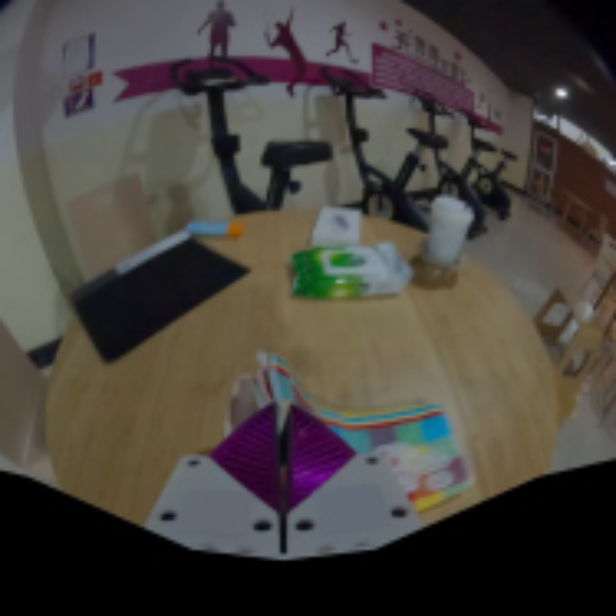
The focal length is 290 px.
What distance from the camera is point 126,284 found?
1.589 ft

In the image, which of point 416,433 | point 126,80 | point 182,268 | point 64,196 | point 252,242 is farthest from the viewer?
point 64,196

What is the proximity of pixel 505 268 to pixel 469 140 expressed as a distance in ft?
8.911

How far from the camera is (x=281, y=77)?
5.340 ft

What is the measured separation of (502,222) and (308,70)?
3243 mm

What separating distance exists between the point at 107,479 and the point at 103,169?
184.2 centimetres

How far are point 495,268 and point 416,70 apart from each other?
2.361 metres

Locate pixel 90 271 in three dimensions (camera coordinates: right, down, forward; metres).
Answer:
(-0.967, -0.157, 1.014)

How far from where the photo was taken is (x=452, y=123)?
3.052 metres

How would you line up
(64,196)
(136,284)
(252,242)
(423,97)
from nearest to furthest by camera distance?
(136,284) < (252,242) < (64,196) < (423,97)

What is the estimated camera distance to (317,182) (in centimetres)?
240.2

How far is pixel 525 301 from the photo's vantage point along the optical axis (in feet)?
6.296

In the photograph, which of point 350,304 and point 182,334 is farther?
point 350,304

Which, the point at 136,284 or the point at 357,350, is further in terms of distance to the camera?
the point at 136,284

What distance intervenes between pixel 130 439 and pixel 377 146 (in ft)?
9.899

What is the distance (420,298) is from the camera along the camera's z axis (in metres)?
0.510

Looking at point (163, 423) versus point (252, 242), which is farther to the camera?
point (252, 242)

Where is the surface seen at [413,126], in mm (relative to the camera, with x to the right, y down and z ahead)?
(1256, -2040, 2652)

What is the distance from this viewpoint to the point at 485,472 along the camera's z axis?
0.830ft

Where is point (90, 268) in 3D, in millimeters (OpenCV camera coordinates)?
(-963, -171, 1008)

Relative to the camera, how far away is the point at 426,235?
718 mm

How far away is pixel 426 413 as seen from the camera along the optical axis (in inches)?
12.16

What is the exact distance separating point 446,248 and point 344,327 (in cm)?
28.3
